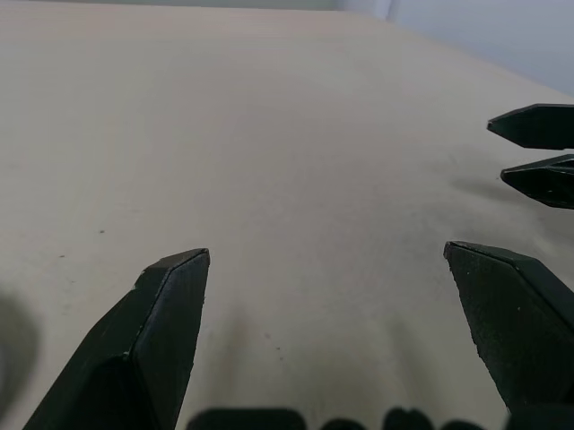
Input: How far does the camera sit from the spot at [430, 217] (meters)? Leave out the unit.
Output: 0.262
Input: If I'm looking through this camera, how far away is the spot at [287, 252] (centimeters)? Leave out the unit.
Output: 20.9
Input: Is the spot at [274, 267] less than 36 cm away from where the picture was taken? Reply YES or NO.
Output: YES
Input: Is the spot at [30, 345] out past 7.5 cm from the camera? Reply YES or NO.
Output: YES
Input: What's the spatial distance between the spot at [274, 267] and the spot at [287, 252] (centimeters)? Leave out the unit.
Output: 1.4
